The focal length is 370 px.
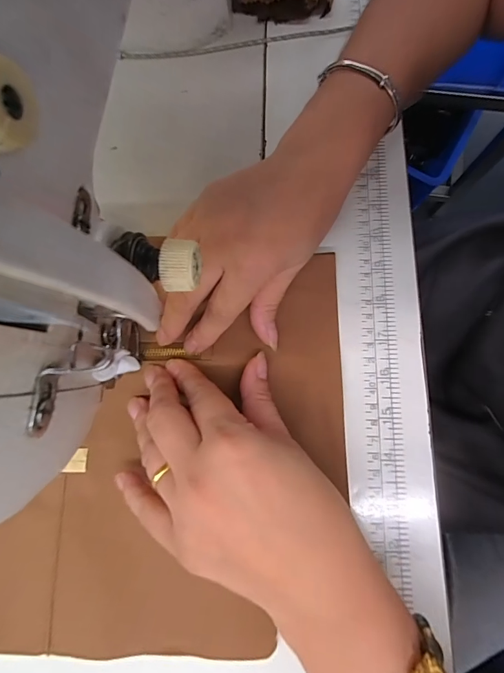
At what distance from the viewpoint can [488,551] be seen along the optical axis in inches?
14.65

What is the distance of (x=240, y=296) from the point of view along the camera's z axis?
0.213 metres

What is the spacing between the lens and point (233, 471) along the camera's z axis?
0.613ft

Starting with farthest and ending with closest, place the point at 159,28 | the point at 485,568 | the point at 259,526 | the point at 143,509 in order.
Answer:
the point at 485,568 → the point at 159,28 → the point at 143,509 → the point at 259,526

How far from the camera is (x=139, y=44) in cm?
27.5

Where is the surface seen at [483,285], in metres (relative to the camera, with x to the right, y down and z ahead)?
(0.265, -0.060, 0.394)

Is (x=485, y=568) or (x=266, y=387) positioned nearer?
(x=266, y=387)

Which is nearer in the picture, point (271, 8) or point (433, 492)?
point (433, 492)

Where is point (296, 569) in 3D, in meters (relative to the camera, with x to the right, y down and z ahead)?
(0.022, 0.104, 0.187)

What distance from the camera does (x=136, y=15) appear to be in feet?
0.820

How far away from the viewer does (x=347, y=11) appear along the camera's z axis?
0.273m

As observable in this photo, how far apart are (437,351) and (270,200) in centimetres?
33.4

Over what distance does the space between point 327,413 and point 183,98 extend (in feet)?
0.898

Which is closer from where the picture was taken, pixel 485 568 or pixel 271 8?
pixel 271 8

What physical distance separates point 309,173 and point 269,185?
24 millimetres

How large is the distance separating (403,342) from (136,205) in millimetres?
223

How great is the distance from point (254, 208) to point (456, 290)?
306 millimetres

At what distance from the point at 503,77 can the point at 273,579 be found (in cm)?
71.0

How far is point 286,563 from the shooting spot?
187 millimetres

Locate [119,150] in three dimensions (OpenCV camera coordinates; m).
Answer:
(-0.107, -0.152, 0.284)

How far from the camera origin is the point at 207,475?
0.617ft

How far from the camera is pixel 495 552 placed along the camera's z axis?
14.57 inches

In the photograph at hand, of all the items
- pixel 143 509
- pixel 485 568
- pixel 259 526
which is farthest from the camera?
pixel 485 568
